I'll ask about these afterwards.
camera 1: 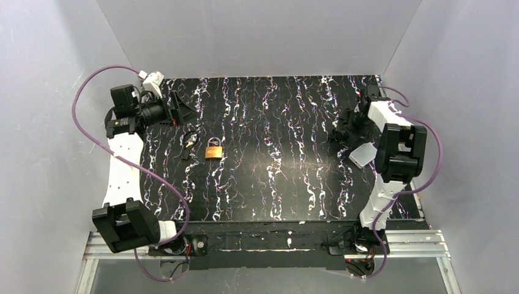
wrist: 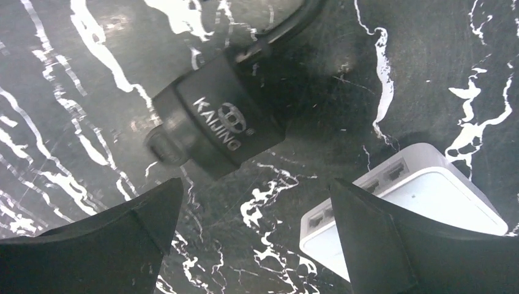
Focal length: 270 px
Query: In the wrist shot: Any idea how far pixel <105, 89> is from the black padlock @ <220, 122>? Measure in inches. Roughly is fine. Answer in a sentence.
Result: My estimate is 3 inches.
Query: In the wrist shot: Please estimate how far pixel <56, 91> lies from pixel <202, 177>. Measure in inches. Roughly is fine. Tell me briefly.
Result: Looks like 4 inches.
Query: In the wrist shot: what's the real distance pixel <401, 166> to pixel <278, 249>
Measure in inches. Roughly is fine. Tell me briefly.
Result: Roughly 5 inches.
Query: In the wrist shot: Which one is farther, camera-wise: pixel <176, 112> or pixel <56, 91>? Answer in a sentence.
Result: Pixel <56, 91> is the farther one.
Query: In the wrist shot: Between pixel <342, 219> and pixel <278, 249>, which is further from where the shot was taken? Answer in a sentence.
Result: I think pixel <278, 249>.
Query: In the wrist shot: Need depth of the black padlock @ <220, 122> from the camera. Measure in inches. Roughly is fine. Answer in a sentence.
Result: I'd estimate 5 inches.
